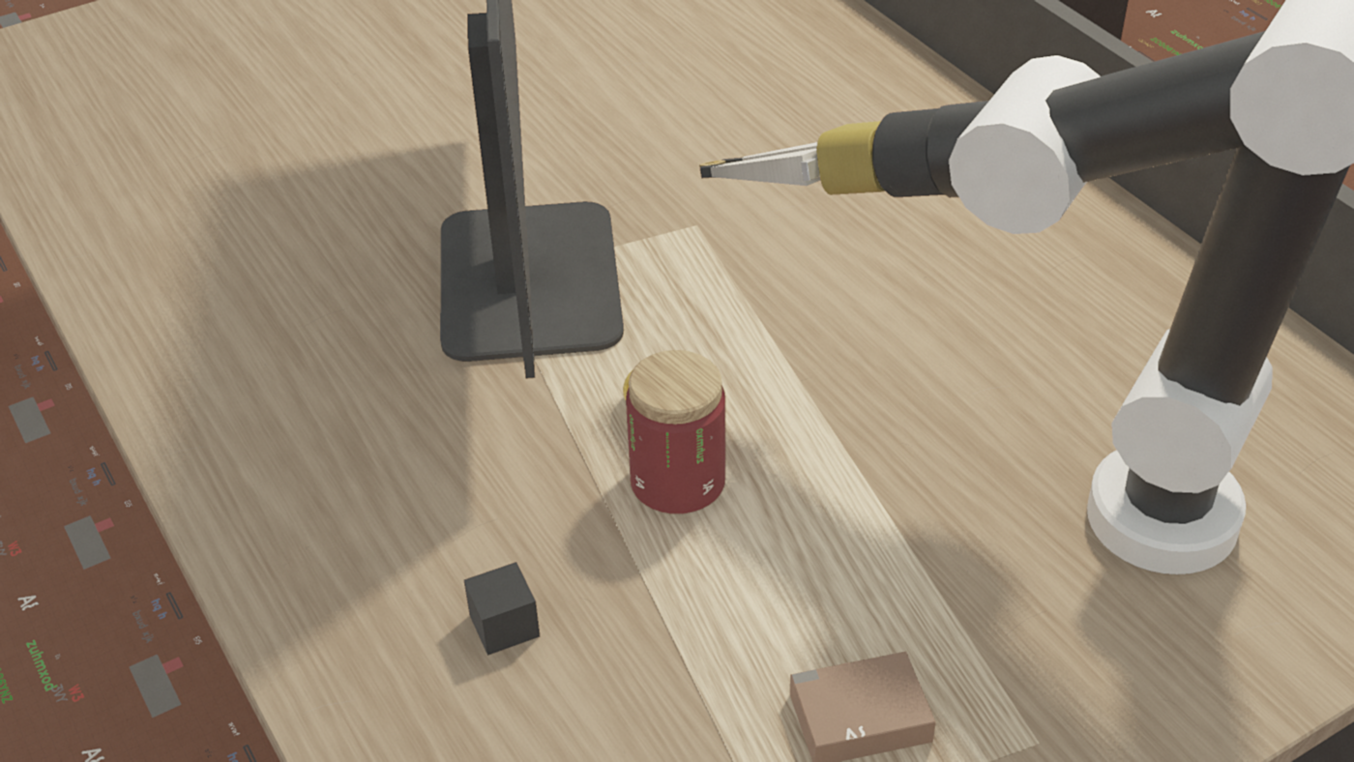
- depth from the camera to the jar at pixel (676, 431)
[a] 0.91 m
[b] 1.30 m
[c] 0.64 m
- [b]
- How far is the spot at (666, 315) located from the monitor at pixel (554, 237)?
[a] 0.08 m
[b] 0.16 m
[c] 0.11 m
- [b]
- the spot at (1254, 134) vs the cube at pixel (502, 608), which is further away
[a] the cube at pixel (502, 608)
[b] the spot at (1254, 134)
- [a]
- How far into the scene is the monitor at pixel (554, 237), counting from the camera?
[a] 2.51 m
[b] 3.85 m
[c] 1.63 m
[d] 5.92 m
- [c]
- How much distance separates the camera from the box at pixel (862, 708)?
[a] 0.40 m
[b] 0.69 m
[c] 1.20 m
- [c]
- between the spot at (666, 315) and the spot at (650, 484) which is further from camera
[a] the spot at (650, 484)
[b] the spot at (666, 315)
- [b]
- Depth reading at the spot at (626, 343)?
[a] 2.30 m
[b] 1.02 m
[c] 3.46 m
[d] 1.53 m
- [d]
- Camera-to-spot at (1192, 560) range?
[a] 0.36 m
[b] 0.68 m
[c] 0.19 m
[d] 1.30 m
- [d]
